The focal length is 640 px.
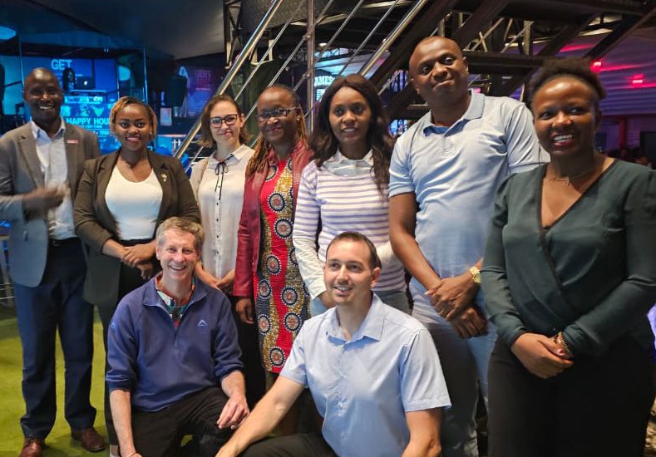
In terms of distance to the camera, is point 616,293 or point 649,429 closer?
point 616,293

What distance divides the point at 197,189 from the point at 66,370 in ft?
3.34

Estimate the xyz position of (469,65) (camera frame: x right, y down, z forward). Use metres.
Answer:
(0.75, -0.87, 3.41)

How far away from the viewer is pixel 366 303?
1.91 m

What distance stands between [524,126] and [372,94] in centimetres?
58

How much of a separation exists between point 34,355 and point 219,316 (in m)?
1.00

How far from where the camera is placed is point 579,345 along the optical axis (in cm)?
141

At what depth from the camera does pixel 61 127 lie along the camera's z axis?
286 centimetres

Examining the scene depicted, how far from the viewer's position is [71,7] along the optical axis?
25.6 ft

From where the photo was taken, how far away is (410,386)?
1817 mm

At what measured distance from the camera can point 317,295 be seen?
2228 millimetres

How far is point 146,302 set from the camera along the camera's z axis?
2386mm

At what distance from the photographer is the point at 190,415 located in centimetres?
233

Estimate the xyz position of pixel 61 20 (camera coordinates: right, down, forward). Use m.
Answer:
(-3.29, -2.57, 7.92)

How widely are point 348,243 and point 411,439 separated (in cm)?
58

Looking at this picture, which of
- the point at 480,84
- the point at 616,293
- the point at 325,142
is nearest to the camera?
the point at 616,293

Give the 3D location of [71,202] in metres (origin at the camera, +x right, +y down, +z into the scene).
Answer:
(-1.12, -0.11, 2.81)

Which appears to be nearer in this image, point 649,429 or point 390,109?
point 649,429

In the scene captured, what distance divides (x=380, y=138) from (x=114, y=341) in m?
1.22

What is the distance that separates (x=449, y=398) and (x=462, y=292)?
0.32 meters

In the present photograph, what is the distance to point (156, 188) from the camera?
2727mm

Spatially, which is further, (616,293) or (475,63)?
(475,63)

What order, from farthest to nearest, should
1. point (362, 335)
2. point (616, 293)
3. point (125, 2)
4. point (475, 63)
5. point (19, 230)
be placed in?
point (125, 2) > point (475, 63) > point (19, 230) > point (362, 335) > point (616, 293)
